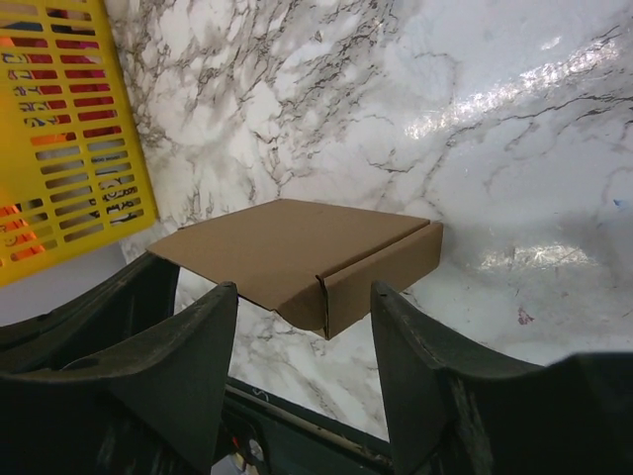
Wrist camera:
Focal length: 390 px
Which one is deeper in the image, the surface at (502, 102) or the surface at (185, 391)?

the surface at (502, 102)

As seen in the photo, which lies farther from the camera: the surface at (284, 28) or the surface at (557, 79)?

the surface at (284, 28)

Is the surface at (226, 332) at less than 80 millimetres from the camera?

no

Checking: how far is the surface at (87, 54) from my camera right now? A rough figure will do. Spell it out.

four hundred eighteen millimetres

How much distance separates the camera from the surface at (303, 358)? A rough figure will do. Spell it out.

three hundred thirty-eight millimetres

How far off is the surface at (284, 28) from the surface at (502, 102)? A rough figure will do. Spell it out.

one hundred forty-five millimetres

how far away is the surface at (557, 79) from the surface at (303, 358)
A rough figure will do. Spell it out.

two hundred seventy-five millimetres

